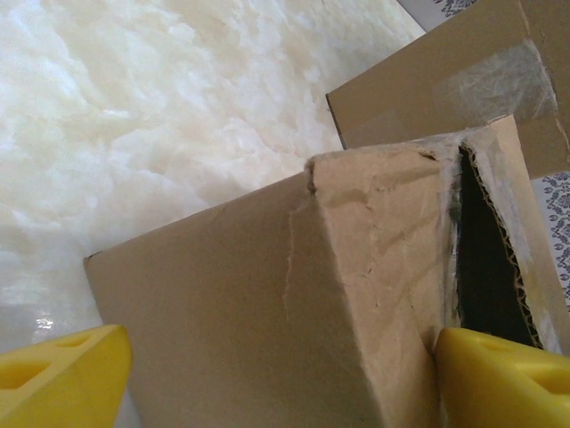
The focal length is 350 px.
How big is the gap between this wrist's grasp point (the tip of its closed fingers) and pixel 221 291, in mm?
22

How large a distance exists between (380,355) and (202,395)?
0.236 ft

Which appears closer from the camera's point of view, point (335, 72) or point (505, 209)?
point (505, 209)

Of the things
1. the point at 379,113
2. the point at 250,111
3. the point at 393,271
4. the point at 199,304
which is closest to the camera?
the point at 393,271

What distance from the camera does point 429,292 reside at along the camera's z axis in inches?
3.52

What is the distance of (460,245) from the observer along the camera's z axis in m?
0.107

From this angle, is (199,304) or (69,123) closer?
(199,304)

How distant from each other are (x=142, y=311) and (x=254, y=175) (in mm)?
148

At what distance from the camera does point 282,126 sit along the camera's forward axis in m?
0.294

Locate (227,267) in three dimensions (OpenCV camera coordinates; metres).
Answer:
(-0.013, 0.013, 0.091)

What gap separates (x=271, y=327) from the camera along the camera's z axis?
8.4cm

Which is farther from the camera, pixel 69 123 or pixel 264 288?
pixel 69 123

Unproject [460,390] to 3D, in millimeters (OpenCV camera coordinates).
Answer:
(43, 41, 82)

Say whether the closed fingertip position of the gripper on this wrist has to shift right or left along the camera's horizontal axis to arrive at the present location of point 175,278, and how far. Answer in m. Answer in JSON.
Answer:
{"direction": "left", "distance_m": 0.034}

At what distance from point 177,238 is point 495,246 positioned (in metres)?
0.095

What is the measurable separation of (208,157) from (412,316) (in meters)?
0.189

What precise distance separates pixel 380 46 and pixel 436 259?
1.385 feet

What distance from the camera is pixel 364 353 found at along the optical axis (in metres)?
0.067

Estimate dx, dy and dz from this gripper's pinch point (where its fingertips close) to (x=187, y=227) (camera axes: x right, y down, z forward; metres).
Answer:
(-0.027, -0.031, 0.008)

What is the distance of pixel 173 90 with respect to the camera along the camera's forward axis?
231 mm

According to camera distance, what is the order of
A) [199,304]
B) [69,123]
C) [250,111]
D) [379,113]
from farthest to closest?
[379,113]
[250,111]
[69,123]
[199,304]

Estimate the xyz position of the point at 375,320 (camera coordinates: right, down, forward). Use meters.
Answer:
(0.020, 0.021, 0.071)

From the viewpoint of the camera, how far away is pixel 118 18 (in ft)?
0.706

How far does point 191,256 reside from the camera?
10.2 cm

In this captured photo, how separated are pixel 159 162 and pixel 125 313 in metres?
0.100

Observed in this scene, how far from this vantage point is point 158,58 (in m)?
0.228

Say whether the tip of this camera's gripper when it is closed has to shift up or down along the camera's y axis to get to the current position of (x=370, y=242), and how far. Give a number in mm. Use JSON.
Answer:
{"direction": "up", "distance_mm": 29}
